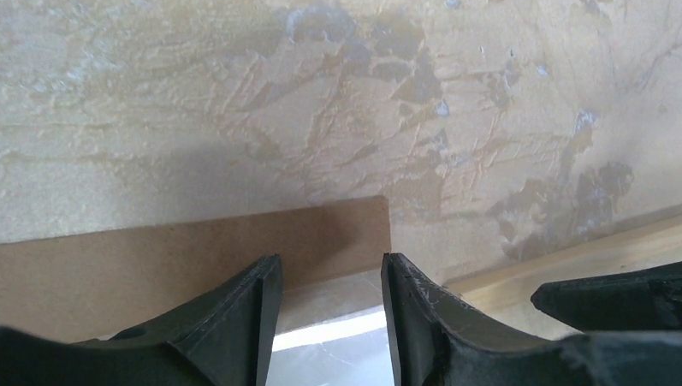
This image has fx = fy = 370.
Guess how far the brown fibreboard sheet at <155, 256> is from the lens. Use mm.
137 mm
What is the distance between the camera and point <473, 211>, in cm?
19.4 cm
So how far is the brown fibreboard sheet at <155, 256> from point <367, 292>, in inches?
3.6 in
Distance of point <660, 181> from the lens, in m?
0.259 m
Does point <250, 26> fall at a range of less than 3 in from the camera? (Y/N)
N
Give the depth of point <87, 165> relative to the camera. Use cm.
12.9 cm
